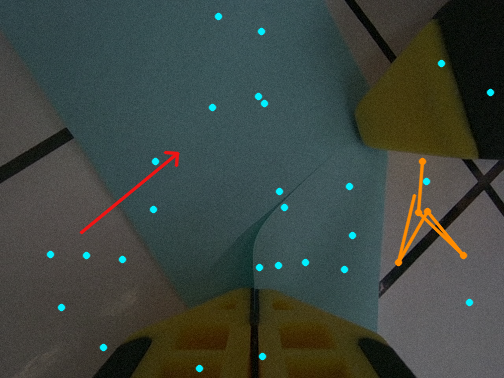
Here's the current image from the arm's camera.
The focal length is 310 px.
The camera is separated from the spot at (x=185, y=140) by 0.098 m.
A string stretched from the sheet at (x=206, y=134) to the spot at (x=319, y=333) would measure 0.066 m.
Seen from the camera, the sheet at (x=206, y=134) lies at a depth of 0.100 m.
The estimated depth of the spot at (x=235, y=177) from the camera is 0.100 m.
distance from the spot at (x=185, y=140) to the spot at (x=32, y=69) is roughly 0.049 m
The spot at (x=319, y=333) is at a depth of 0.071 m.
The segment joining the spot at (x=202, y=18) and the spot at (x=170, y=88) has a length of 0.028 m.
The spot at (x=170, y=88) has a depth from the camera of 0.099 m.
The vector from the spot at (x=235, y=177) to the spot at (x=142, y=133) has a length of 0.031 m.
